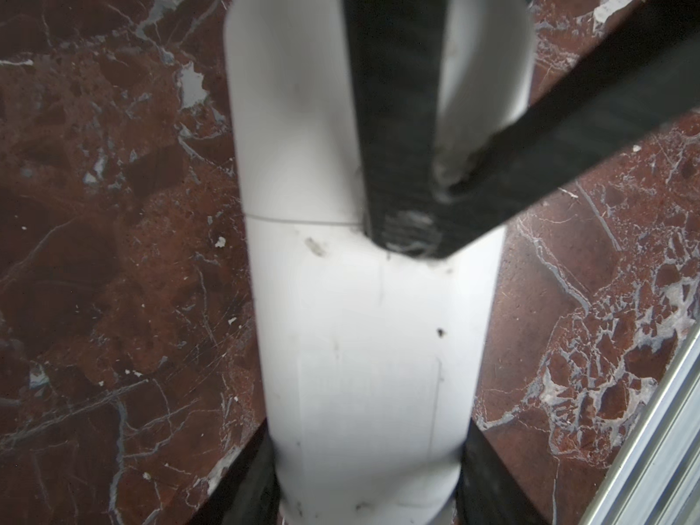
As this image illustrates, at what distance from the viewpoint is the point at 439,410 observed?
0.070 meters

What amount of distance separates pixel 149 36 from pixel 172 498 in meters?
0.244

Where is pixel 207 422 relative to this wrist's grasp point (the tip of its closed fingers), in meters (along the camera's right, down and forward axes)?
(-0.089, 0.038, 0.087)

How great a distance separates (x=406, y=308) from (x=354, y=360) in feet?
0.055

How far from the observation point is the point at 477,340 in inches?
2.59

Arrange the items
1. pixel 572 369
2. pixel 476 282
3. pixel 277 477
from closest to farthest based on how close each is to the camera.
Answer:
pixel 476 282, pixel 277 477, pixel 572 369

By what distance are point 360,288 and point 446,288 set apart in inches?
0.71

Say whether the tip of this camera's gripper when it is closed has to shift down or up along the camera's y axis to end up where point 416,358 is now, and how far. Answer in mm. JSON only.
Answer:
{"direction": "up", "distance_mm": 31}

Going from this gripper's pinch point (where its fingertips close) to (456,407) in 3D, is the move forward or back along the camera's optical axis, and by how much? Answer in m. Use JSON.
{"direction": "back", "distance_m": 0.024}

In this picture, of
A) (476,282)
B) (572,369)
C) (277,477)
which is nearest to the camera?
(476,282)

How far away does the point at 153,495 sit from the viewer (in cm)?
18.5

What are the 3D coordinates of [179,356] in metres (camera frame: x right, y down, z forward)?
(-0.097, 0.051, 0.177)

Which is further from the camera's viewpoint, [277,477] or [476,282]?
[277,477]

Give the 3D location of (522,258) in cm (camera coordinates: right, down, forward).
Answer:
(10.7, -0.2, 17.4)

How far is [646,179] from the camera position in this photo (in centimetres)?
17.1

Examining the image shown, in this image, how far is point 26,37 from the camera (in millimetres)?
161

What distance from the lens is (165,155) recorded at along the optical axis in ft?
0.547

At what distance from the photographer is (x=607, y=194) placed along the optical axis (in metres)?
0.171

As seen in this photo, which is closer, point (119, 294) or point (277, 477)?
point (277, 477)

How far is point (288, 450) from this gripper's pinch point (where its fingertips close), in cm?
2.7

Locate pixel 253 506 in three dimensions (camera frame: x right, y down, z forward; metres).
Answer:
(-0.022, 0.054, 0.071)

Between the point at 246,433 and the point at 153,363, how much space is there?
0.215 ft

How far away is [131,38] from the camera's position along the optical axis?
0.528ft

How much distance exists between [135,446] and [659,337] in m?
0.334

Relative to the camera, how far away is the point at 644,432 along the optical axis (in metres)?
0.186

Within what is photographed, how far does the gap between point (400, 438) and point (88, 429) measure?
0.661 ft
